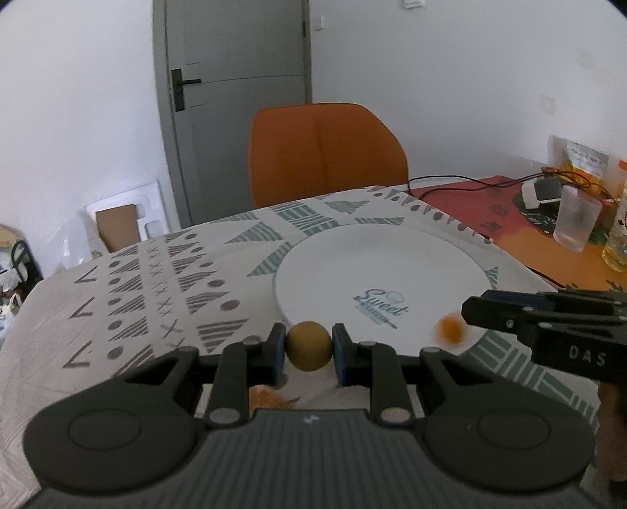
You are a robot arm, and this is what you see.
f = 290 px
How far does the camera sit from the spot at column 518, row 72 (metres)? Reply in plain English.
0.553 m, roughly.
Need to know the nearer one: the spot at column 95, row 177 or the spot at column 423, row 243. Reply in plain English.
Should be the spot at column 423, row 243.
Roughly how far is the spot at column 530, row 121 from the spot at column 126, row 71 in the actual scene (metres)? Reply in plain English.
Roughly 1.730 m.
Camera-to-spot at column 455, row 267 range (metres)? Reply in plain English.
Approximately 0.286 m.
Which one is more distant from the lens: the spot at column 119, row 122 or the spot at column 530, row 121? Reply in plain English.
Probably the spot at column 119, row 122.
